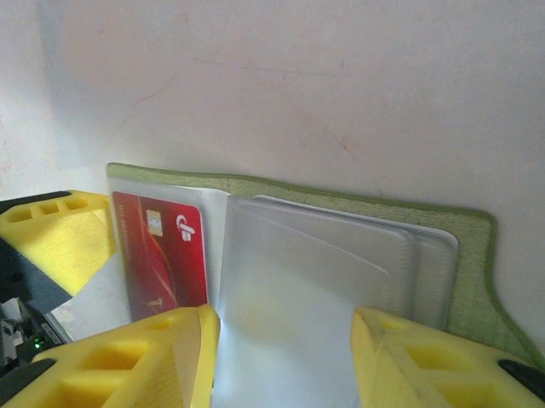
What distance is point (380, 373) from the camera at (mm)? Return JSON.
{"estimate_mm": 71}
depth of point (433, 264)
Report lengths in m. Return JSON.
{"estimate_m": 0.088}
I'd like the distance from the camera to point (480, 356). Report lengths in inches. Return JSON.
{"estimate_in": 2.6}
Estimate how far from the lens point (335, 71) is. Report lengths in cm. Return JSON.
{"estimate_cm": 9.4}
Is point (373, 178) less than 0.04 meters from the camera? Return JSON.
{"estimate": false}
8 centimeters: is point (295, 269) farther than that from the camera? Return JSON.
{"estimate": true}
